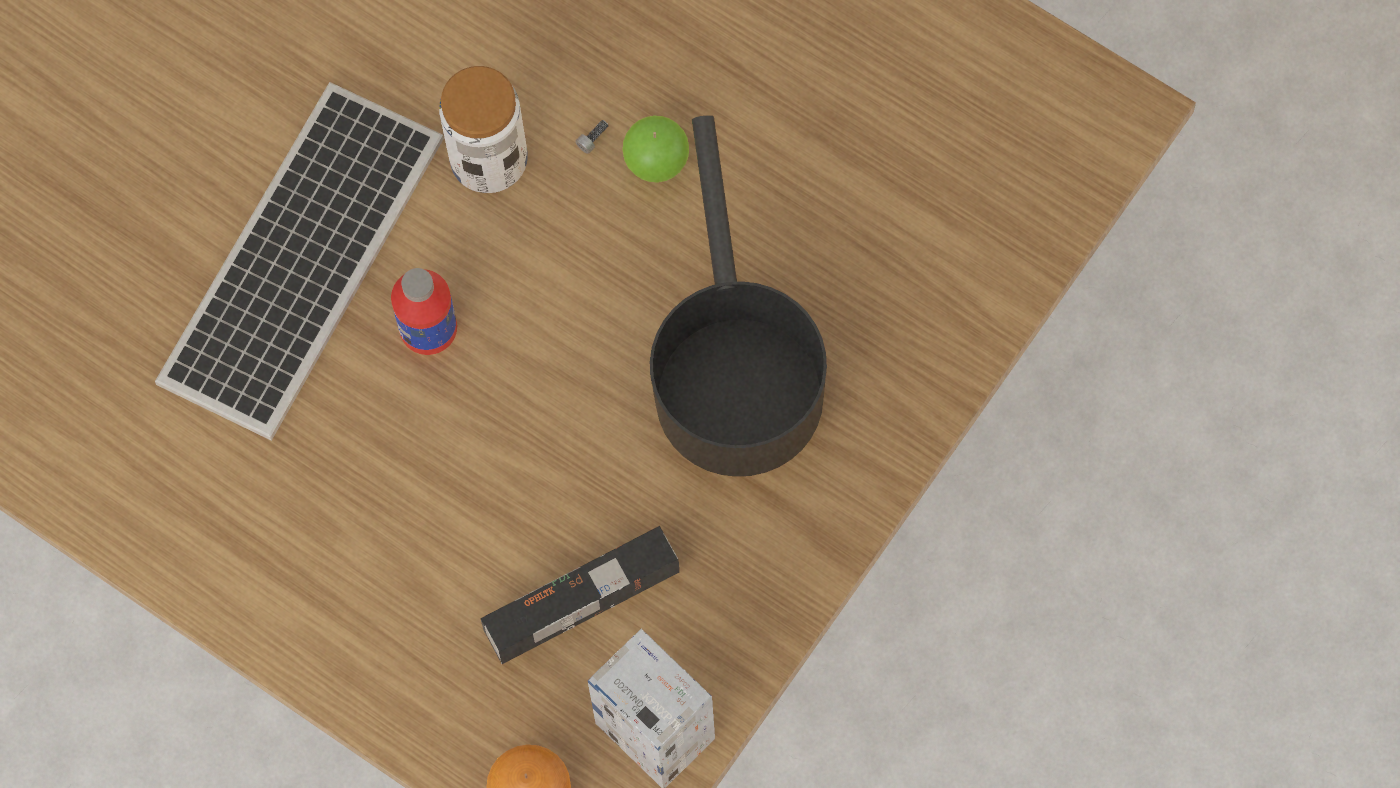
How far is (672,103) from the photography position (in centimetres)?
399.0

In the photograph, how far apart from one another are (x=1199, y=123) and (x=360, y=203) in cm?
140.2

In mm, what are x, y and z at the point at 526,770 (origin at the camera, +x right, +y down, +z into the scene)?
(-162, 351, 3691)

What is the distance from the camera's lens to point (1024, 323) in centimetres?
390.4

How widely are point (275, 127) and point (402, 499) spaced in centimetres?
41.8

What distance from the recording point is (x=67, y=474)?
387.4cm

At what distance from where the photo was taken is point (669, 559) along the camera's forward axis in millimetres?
3785

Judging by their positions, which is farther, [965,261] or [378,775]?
[378,775]

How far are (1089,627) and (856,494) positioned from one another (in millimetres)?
963

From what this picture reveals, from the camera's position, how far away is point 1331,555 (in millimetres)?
4764

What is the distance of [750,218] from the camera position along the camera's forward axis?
394.7cm

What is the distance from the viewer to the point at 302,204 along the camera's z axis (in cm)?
394.4

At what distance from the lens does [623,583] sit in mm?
3778

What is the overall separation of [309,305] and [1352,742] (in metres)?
1.482

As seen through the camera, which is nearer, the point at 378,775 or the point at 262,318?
the point at 262,318

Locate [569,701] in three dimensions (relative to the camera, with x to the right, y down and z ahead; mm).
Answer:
(-125, 294, 3787)

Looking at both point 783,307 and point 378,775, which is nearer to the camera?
point 783,307
